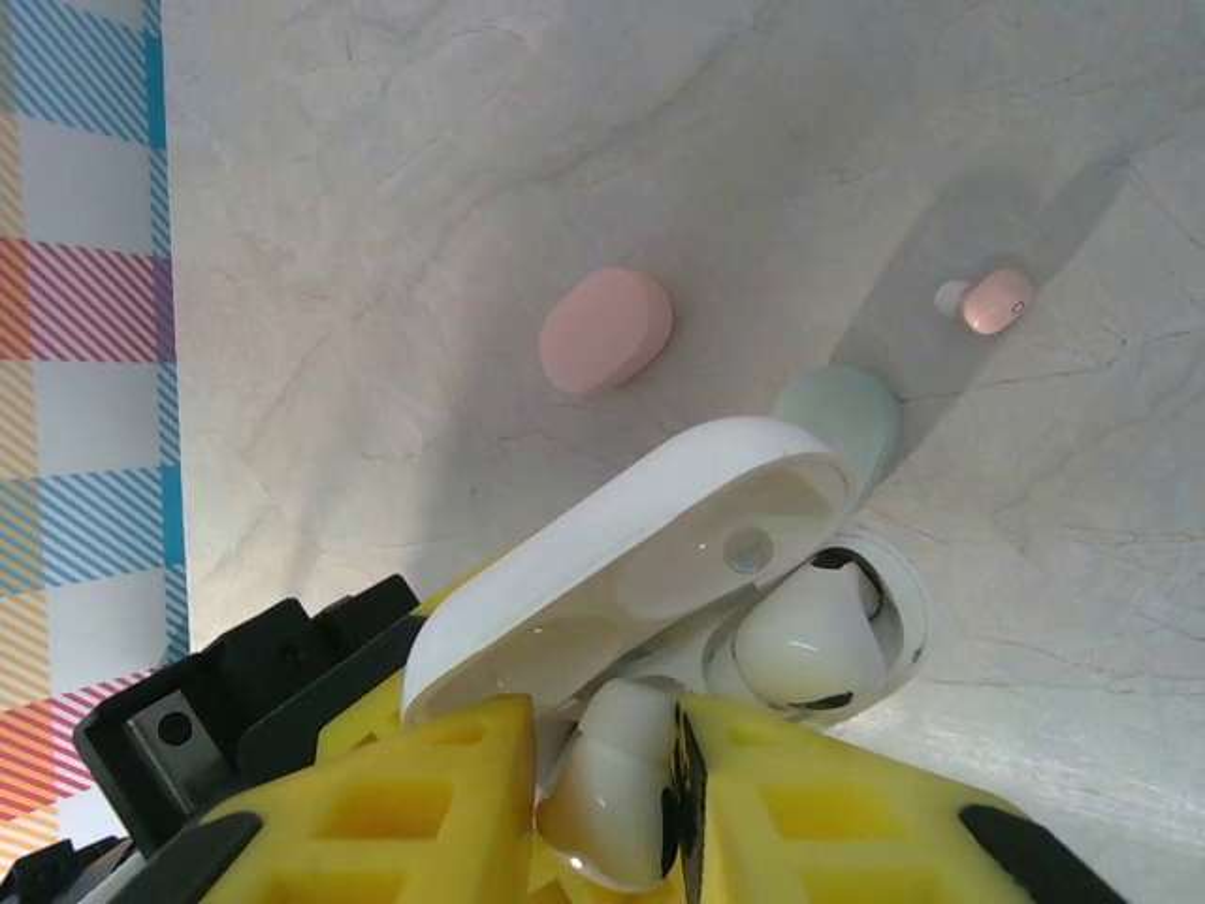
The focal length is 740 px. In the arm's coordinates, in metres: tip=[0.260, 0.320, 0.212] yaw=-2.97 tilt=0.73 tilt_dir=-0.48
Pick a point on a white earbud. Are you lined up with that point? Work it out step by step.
White earbud: at (605, 810)
Going straight down, the gripper lands at: (605, 733)
Error right in the image ≈ 0.004 m
Error up in the image ≈ -0.007 m
Image right, in the arm's axes = (cos(yaw), sin(yaw)) = (cos(-2.97), sin(-2.97)) = (-0.985, -0.171)
Image up, in the arm's axes = (-sin(yaw), cos(yaw)) = (0.171, -0.985)
Move = error right × image right + error up × image up = 0.004 × (-0.985, -0.171) + (-0.007) × (0.171, -0.985) = (-0.005, 0.006) m
Goal = tip + move = (0.260, 0.320) + (-0.005, 0.006) = (0.255, 0.326) m
Distance to move = √((-0.005)² + 0.006²) = 0.008 m
Lined up (within 0.02 m)? 0.008 < 0.02, so yes
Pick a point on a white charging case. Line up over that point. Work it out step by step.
White charging case: at (725, 507)
Going straight down, the gripper lands at: (605, 733)
Error right in the image ≈ 0.018 m
Error up in the image ≈ 0.029 m
Image right, in the arm's axes = (cos(yaw), sin(yaw)) = (cos(-2.97), sin(-2.97)) = (-0.985, -0.171)
Image up, in the arm's axes = (-sin(yaw), cos(yaw)) = (0.171, -0.985)
Move = error right × image right + error up × image up = 0.018 × (-0.985, -0.171) + 0.029 × (0.171, -0.985) = (-0.013, -0.032) m
Goal = tip + move = (0.260, 0.320) + (-0.013, -0.032) = (0.247, 0.288) m
Distance to move = √((-0.013)² + (-0.032)²) = 0.035 m
Lined up before moving (within 0.02 m)? 0.035 ≥ 0.02, so no
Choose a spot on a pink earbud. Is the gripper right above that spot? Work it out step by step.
Pink earbud: at (989, 306)
Going straight down, the gripper lands at: (605, 733)
Error right in the image ≈ 0.017 m
Error up in the image ≈ 0.074 m
Image right, in the arm's axes = (cos(yaw), sin(yaw)) = (cos(-2.97), sin(-2.97)) = (-0.985, -0.171)
Image up, in the arm's axes = (-sin(yaw), cos(yaw)) = (0.171, -0.985)
Move = error right × image right + error up × image up = 0.017 × (-0.985, -0.171) + 0.074 × (0.171, -0.985) = (-0.004, -0.076) m
Goal = tip + move = (0.260, 0.320) + (-0.004, -0.076) = (0.256, 0.244) m
Distance to move = √((-0.004)² + (-0.076)²) = 0.076 m
Lined up (within 0.02 m)? 0.076 ≥ 0.02, so no
